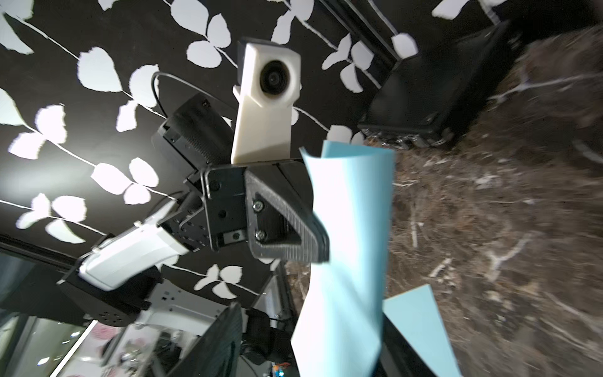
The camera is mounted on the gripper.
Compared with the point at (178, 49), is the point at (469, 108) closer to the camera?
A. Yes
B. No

A

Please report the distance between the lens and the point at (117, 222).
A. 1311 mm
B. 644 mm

B

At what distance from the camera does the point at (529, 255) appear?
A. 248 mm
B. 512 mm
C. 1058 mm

A

